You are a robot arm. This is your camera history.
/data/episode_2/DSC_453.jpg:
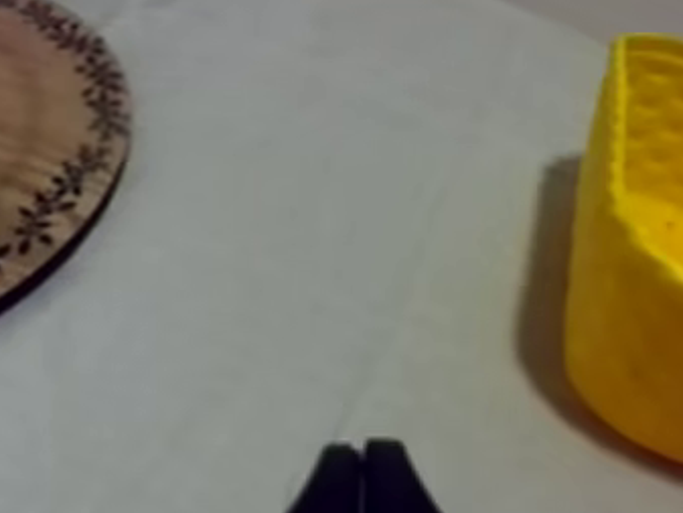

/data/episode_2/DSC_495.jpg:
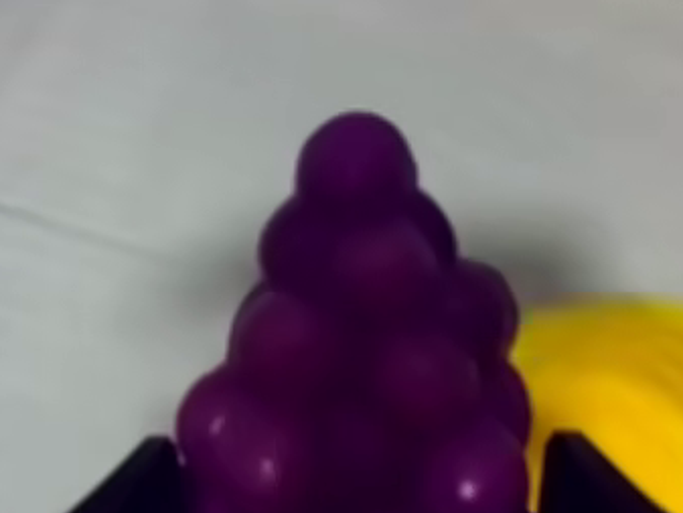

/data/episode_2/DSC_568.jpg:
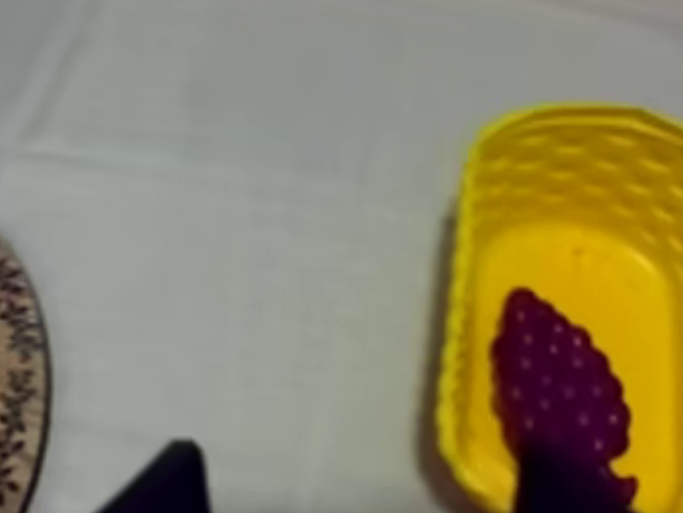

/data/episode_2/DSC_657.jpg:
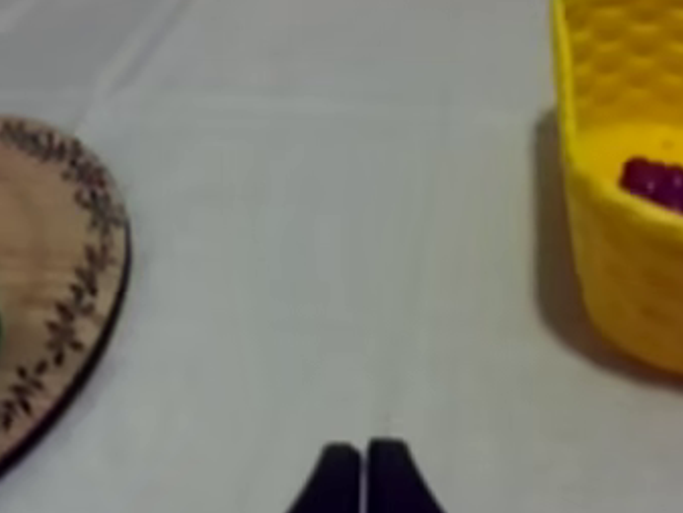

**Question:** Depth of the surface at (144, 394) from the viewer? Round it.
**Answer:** 13 inches

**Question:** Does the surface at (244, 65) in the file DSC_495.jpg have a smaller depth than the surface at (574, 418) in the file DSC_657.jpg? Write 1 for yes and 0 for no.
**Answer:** 0

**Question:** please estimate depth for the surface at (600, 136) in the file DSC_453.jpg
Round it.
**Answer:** 13 inches

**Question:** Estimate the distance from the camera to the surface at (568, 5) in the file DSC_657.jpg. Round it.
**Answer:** 15 inches

